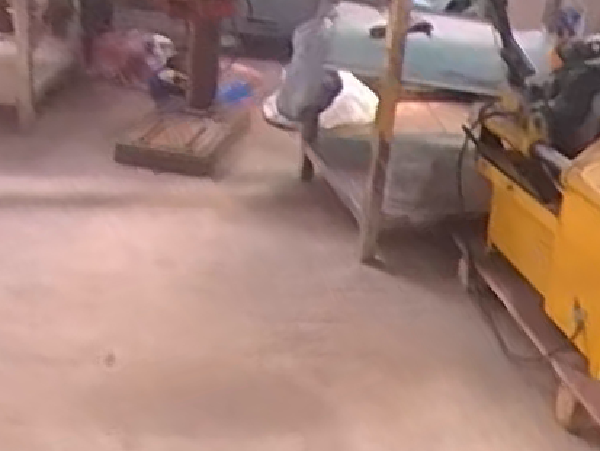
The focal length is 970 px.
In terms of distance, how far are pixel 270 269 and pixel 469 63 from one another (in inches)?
24.93

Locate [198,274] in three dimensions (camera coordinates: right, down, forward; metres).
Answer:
(-0.187, 0.090, 1.810)

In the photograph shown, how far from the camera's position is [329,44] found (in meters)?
2.06

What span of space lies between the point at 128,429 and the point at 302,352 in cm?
34.5

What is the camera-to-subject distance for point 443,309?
1802 millimetres

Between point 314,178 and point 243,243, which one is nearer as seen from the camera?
point 243,243

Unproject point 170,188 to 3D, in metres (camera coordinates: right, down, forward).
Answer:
(-0.274, -0.079, 2.094)

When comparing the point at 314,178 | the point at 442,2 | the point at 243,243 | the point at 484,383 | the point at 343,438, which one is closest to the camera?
the point at 343,438

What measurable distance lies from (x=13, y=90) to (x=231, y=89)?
1.805ft

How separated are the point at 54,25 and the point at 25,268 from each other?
949 mm

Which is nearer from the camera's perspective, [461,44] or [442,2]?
[461,44]

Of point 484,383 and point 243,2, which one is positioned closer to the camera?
point 484,383

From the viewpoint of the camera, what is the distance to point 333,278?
1.85 metres

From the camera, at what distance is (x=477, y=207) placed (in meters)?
1.96

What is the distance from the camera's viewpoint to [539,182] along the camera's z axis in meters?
1.67

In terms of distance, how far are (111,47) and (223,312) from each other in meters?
1.07

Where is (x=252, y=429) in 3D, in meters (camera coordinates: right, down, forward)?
(-0.071, 0.302, 1.452)

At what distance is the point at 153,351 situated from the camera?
5.235 ft

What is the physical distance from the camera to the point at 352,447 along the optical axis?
4.707ft

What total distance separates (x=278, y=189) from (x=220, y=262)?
318mm

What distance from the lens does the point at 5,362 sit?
153.3 cm

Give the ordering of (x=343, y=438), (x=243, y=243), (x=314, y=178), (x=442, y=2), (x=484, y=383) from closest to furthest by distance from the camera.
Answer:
(x=343, y=438), (x=484, y=383), (x=243, y=243), (x=314, y=178), (x=442, y=2)

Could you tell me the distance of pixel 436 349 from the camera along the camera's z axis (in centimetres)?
166.6
